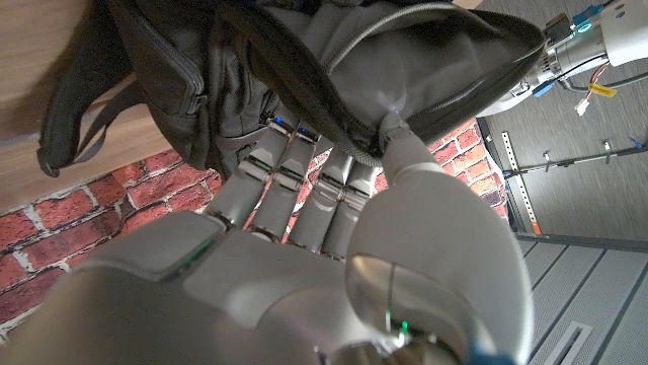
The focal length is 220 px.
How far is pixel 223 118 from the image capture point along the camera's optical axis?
8.82 inches

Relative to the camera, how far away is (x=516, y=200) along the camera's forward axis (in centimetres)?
204.2

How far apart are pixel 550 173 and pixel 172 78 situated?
244.3cm

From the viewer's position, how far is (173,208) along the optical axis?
570 millimetres

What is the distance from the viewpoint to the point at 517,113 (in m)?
1.779

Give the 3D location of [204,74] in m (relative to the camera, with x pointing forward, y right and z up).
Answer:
(0.191, -0.105, 0.091)

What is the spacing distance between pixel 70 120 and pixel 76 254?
45.2 centimetres

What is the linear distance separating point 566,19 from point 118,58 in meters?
0.584

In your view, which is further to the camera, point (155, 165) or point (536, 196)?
point (536, 196)

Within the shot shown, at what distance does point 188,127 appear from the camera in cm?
24.8

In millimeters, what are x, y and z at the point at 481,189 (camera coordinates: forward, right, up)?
(1012, 691, 5)

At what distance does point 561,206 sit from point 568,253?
343 millimetres

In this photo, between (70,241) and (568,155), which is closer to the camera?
(70,241)

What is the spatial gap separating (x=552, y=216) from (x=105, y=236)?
2767 millimetres

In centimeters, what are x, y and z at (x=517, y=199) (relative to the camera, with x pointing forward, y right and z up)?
(203.2, 171.7, -7.4)

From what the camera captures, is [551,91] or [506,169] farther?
[506,169]

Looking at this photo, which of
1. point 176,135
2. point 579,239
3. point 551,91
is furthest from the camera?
point 579,239

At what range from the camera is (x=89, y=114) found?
314 mm

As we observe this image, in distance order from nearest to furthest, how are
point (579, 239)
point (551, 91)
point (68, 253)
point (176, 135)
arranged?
point (176, 135), point (68, 253), point (551, 91), point (579, 239)

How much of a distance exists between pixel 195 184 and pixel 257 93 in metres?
0.494

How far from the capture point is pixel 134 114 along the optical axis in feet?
1.272

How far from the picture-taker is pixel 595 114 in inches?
56.82

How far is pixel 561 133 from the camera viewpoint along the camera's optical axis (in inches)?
63.34
